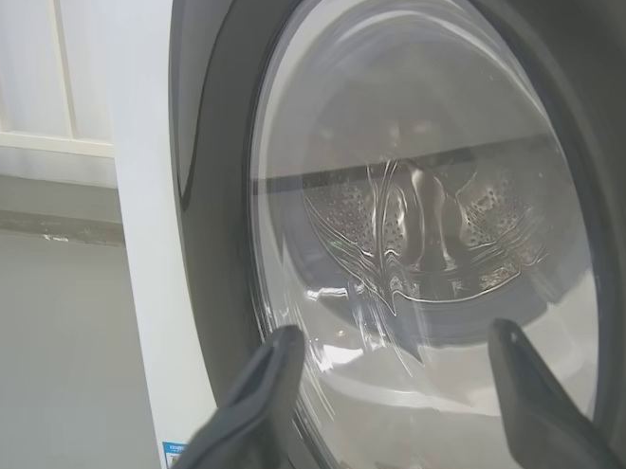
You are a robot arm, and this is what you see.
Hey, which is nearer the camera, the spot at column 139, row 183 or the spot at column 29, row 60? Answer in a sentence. The spot at column 139, row 183 is closer.
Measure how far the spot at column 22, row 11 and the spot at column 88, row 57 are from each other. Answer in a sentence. They're about 0.2 m apart.
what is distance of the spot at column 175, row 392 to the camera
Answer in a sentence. It's roughly 0.5 m from the lens.
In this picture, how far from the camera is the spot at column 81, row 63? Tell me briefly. 1.2 m or so.
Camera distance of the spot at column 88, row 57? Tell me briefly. 1.2 m.
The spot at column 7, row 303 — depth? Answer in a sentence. I'd estimate 1.1 m.
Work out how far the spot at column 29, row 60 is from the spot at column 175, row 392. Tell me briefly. Around 1.1 m.
